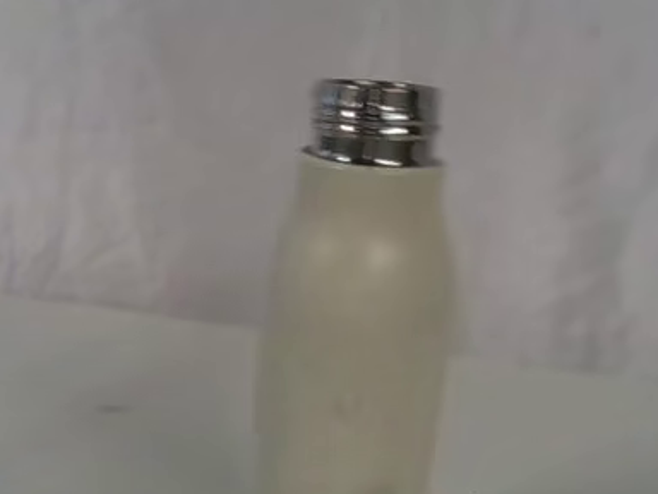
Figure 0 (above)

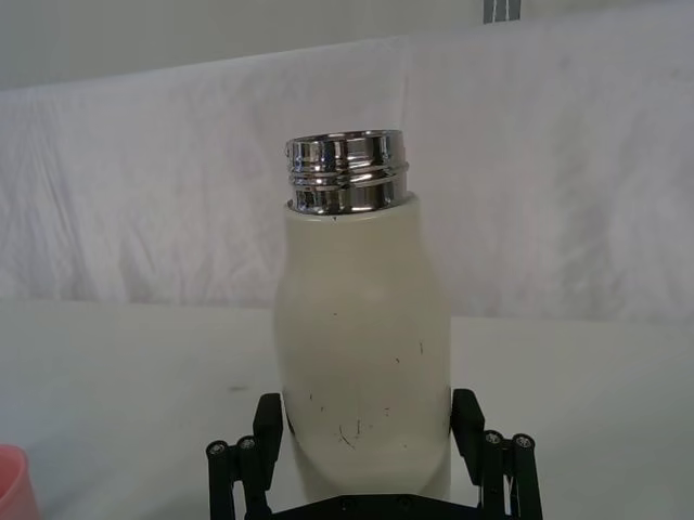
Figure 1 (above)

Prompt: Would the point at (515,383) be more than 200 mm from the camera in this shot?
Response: yes

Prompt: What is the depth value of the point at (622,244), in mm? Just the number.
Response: 475

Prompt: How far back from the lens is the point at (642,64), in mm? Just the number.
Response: 417

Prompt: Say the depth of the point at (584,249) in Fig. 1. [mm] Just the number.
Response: 486

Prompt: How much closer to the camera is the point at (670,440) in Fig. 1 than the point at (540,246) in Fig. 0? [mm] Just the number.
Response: 302

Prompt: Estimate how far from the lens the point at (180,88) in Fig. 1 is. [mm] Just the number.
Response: 547

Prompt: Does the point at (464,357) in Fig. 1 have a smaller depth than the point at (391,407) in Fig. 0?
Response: no

